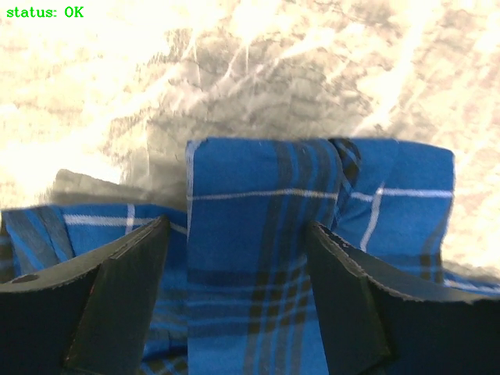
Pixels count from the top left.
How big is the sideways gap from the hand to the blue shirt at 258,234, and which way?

1.0 cm right

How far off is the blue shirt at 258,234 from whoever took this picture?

14.3 cm

